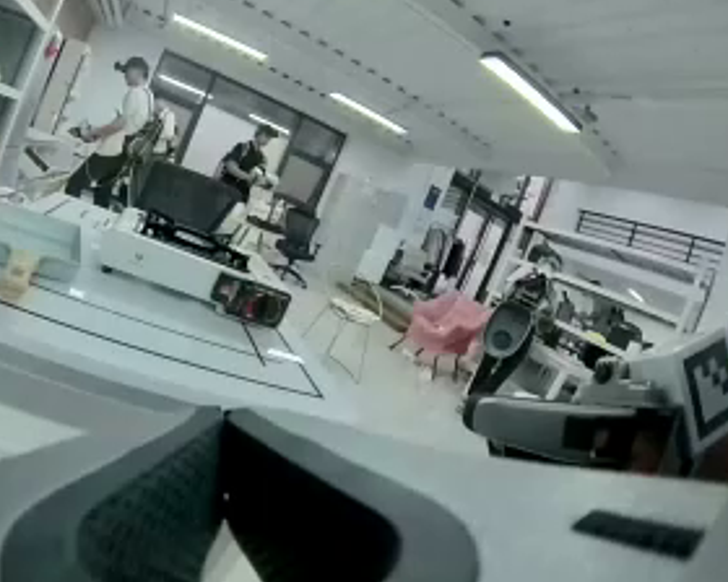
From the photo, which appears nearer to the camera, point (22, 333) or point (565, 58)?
point (22, 333)

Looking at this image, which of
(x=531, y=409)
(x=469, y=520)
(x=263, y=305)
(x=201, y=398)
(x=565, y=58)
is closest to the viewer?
(x=469, y=520)

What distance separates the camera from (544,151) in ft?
15.050

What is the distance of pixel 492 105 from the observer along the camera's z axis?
420.0cm

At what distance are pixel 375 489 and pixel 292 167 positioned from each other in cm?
517.0

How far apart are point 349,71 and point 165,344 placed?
4.766m

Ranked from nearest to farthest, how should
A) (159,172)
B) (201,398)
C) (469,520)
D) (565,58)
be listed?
(469,520) < (201,398) < (159,172) < (565,58)

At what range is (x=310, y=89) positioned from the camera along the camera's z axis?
14.945 ft

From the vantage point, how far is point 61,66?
3.002 metres

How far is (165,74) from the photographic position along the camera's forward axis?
3.930m

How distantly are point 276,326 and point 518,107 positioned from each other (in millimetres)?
4282

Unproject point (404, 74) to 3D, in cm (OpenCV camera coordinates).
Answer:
(57.8, -242.7, 421.2)

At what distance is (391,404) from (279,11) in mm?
3988

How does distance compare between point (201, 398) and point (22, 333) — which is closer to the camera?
point (22, 333)

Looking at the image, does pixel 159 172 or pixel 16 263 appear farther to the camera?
pixel 159 172

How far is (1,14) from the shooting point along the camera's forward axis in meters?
1.163

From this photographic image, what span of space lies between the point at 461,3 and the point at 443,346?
3.275 m

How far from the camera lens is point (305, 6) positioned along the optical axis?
129.94 inches

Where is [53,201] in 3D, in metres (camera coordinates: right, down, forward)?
(-0.739, -0.203, 0.730)

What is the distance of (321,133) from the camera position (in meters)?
4.903

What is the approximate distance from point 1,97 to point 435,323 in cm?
443.5

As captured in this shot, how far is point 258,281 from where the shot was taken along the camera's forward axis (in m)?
0.642

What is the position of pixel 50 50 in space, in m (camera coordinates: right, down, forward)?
(-1.816, -1.461, 1.570)
